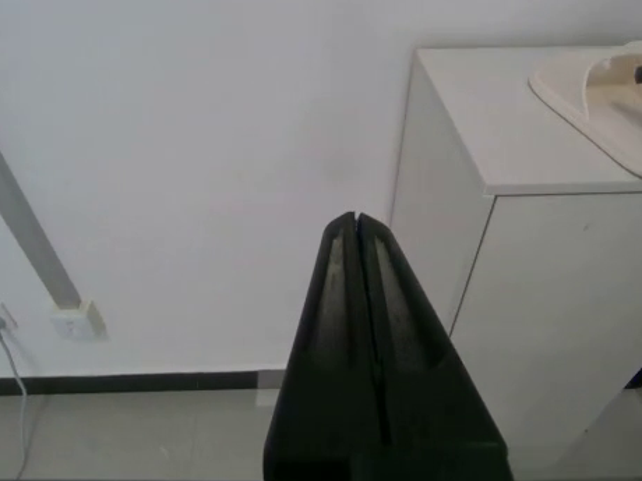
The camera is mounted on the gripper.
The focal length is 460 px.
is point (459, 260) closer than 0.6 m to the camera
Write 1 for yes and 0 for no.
1
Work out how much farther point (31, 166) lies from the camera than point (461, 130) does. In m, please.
0.205 m.
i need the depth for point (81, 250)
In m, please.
0.634 m.
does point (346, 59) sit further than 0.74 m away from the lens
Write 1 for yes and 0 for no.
0
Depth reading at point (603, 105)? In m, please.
0.343 m.
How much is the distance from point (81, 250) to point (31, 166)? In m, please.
0.135 m.
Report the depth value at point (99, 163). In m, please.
0.550 m.
